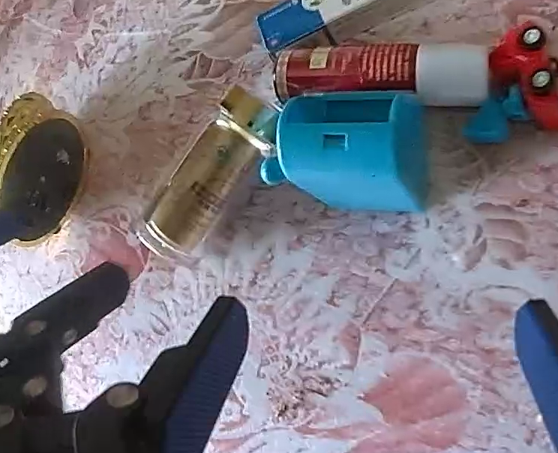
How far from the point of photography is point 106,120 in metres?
0.35

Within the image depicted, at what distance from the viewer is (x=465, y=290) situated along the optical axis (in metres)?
0.21

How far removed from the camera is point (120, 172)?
33.2cm

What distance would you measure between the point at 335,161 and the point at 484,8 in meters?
0.15

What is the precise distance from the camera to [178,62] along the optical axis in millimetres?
328

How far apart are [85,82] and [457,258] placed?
0.34 metres

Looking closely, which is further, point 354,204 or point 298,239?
point 298,239

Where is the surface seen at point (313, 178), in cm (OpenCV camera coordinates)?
(1.4, -2.0, 19.4)

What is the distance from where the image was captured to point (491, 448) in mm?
186

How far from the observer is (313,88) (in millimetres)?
240

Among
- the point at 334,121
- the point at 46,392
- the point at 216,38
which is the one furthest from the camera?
the point at 216,38

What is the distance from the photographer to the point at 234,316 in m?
0.12

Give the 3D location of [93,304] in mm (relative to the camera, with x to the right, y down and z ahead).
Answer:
(-69, 29, 160)

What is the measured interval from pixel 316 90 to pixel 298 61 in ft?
0.06

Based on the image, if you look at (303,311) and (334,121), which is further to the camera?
(303,311)

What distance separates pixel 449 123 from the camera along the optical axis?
22.9cm

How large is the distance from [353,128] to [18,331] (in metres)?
0.14

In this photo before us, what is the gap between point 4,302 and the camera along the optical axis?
0.38 meters

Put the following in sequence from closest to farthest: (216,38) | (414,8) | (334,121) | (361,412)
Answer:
(334,121) < (361,412) < (414,8) < (216,38)

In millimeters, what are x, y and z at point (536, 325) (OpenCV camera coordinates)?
(58, 24, 93)

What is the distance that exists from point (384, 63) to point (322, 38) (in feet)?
0.19

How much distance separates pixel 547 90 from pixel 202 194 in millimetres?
184
